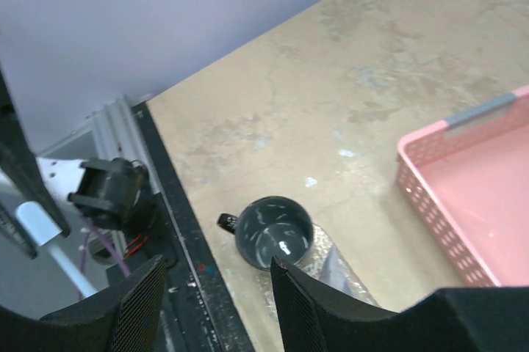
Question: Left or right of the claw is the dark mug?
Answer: Right

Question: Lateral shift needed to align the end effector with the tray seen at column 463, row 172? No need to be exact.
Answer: Right 32 cm

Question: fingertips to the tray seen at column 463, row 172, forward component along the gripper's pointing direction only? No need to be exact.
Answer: 23 cm

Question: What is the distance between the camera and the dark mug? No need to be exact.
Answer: 45 cm

